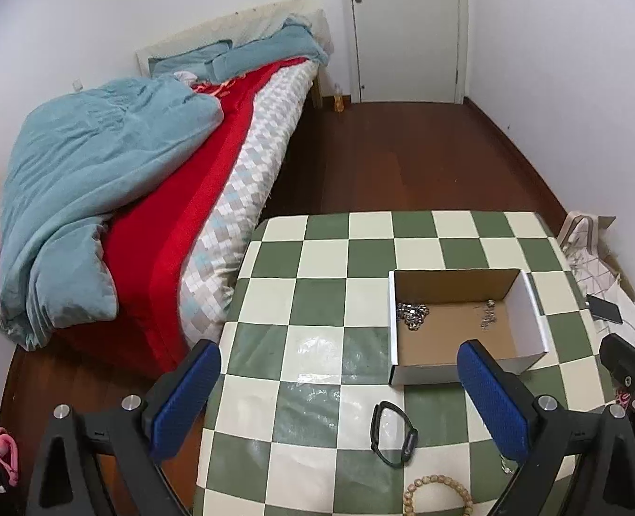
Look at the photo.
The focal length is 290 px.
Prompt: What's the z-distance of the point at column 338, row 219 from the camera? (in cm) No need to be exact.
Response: roughly 50 cm

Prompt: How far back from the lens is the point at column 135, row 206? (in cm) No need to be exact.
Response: roughly 54 cm

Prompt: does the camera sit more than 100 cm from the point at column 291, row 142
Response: yes

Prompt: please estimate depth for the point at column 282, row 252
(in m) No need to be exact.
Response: roughly 0.47 m

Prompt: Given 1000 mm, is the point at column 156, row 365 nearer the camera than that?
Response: yes

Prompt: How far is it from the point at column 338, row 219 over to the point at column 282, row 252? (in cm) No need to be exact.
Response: roughly 12 cm

